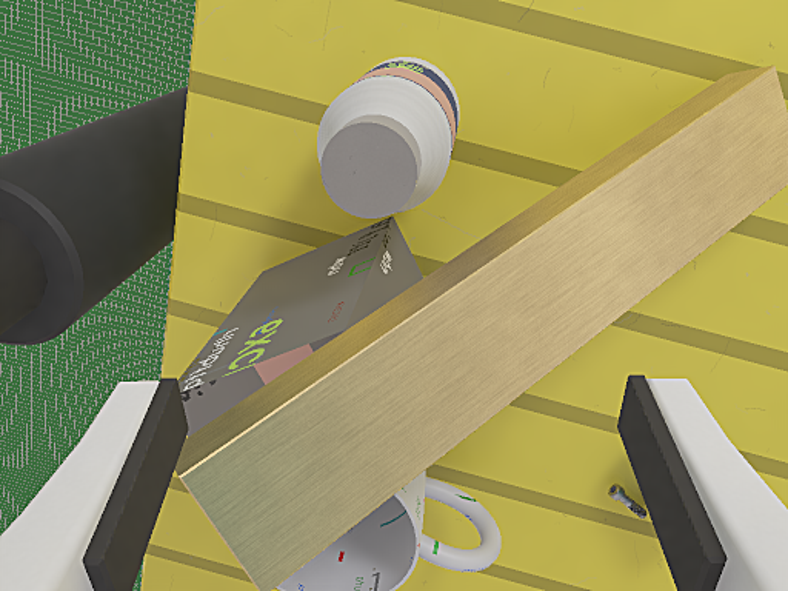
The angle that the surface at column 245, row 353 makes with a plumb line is 0°.
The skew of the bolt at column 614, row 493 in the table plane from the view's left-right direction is 40°.
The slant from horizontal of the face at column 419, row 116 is 62°.
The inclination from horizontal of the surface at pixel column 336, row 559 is 88°.
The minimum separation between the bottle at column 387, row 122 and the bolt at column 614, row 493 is 194 mm.
